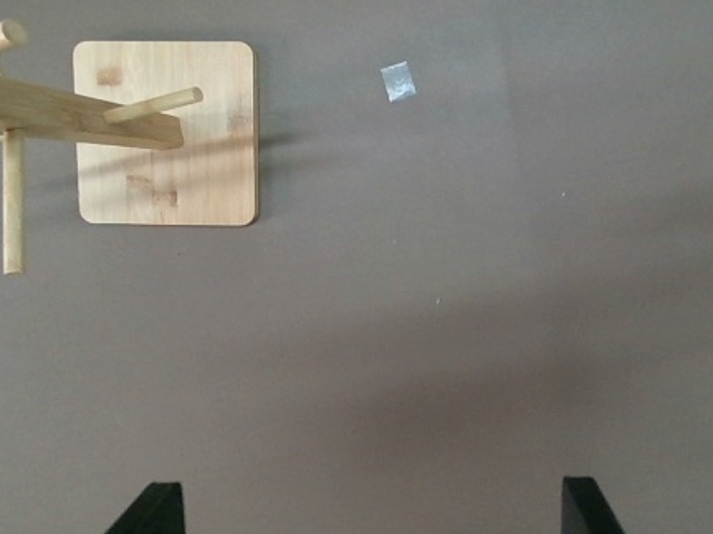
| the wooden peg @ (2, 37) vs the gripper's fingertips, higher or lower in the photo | higher |
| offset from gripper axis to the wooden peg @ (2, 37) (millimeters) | left by 143 / up by 135 |
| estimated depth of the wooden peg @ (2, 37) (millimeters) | 235 |
